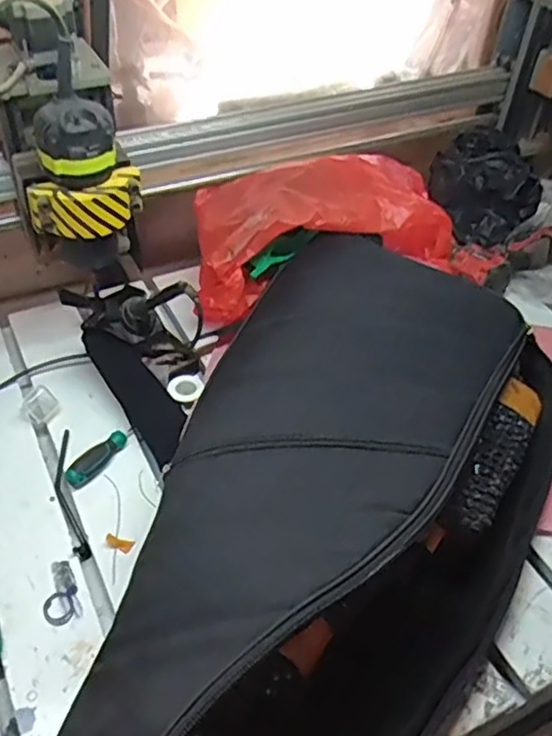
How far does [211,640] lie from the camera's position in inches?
17.78

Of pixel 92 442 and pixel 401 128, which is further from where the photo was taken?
pixel 401 128

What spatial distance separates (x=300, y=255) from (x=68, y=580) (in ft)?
1.561

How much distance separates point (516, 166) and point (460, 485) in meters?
0.541

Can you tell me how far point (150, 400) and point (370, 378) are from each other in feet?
0.850

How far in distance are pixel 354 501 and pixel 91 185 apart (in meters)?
0.405

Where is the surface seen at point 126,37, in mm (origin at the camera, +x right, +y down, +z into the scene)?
(-568, -1254, 2537)

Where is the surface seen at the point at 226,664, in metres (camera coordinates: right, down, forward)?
(-0.033, 0.197, 0.435)

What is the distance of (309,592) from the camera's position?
458 millimetres

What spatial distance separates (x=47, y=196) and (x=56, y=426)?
26.9cm

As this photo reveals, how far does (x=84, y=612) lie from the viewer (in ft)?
2.019

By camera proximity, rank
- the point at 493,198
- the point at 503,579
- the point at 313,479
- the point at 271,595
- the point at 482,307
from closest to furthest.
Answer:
1. the point at 271,595
2. the point at 313,479
3. the point at 503,579
4. the point at 482,307
5. the point at 493,198

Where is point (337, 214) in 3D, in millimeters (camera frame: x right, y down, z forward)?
(76, -191, 831)

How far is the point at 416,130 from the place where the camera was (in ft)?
3.401

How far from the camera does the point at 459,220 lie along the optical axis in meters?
1.027

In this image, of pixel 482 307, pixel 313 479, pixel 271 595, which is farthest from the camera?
pixel 482 307

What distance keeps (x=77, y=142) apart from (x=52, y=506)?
1.210ft

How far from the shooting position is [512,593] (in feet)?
2.127

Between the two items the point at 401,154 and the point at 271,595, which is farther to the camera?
the point at 401,154

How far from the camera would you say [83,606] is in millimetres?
619

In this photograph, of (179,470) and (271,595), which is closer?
(271,595)

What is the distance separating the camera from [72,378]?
0.809 m

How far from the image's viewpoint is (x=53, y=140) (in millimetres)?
628
